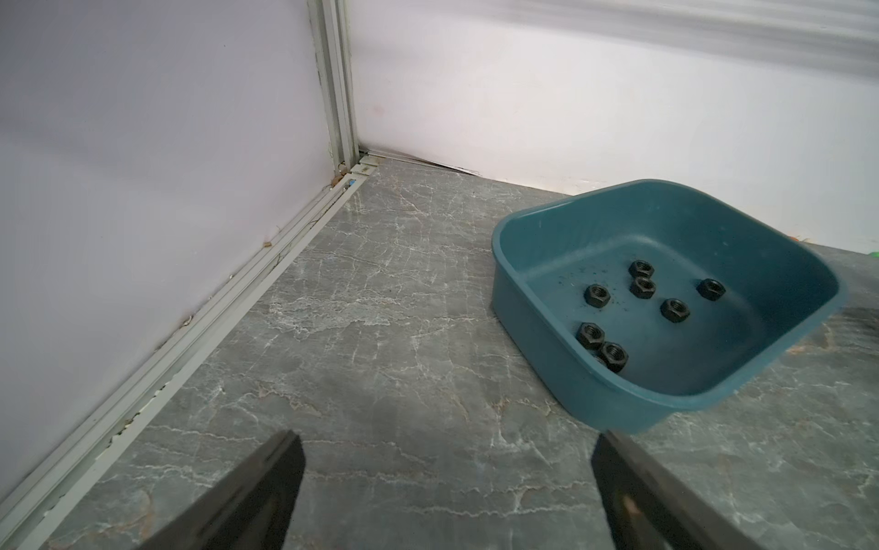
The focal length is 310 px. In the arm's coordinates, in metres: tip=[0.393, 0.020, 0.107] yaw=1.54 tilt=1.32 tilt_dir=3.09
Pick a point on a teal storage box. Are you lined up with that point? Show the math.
Teal storage box: pixel (566, 245)
Going straight down, the gripper lands at: (427, 527)
Offset right in the picture ~ 0.128 m
Offset up in the picture ~ 0.206 m
Picture right, in the arm's axes = (cos(yaw), sin(yaw)) = (cos(1.54), sin(1.54)) = (0.031, 1.000)
Picture up, in the arm's axes = (-sin(yaw), cos(yaw)) = (-1.000, 0.031)
Move = offset right * picture right + offset up * picture up = 0.128 * (0.031, 1.000) + 0.206 * (-1.000, 0.031) = (-0.202, 0.134) m
Target = tip + move = (0.393, 0.020) + (-0.202, 0.134) = (0.191, 0.154) m
Distance to move = sqrt((-0.202)**2 + 0.134**2) = 0.242 m
Lined up (within 0.02 m)? 0.242 >= 0.02, so no
